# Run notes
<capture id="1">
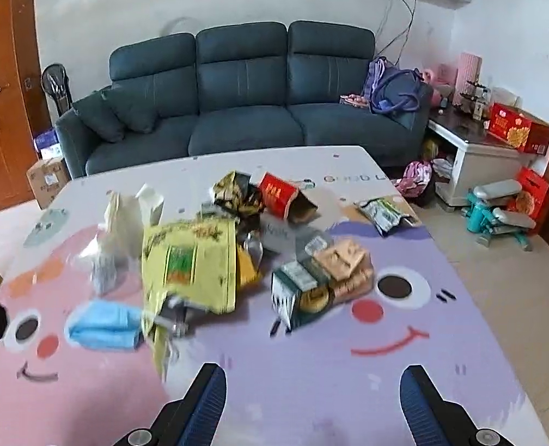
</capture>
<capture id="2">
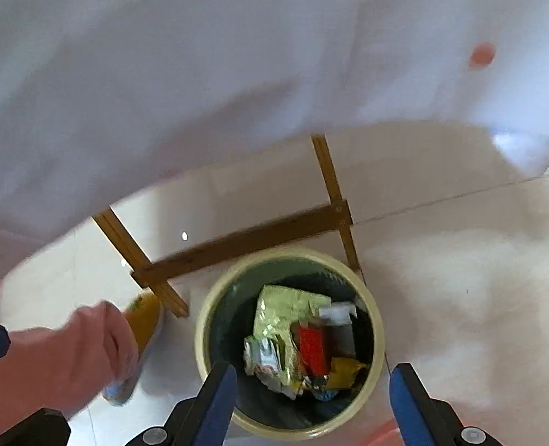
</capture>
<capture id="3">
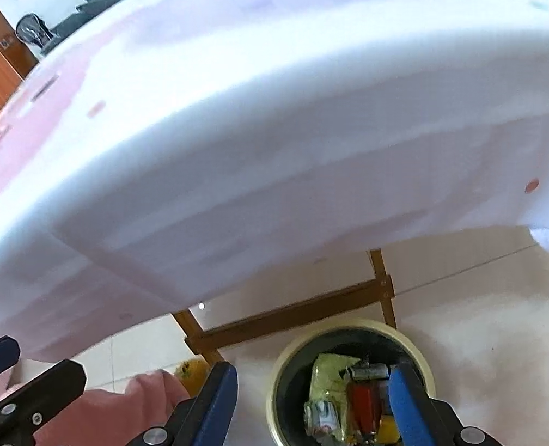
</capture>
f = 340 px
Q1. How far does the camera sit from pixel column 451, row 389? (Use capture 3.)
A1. 597 millimetres.

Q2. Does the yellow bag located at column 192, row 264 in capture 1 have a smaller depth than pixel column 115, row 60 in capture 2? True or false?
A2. False.

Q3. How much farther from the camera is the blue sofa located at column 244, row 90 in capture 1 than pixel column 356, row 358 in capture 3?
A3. 1568 millimetres.

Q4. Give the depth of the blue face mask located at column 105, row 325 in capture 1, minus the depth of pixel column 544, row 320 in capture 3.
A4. -253 millimetres.

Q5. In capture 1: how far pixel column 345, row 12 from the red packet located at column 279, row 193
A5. 2467 millimetres.

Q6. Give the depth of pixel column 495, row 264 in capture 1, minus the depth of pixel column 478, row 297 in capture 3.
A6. 794 millimetres.

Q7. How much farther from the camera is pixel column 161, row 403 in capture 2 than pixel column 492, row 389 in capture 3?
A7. 147 millimetres.

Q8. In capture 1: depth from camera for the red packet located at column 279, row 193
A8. 505 millimetres.

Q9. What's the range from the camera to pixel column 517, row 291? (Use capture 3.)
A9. 662 millimetres.

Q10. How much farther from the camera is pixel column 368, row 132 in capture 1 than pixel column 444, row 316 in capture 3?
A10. 1242 millimetres.

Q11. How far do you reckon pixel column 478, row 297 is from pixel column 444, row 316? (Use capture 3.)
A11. 104 millimetres.

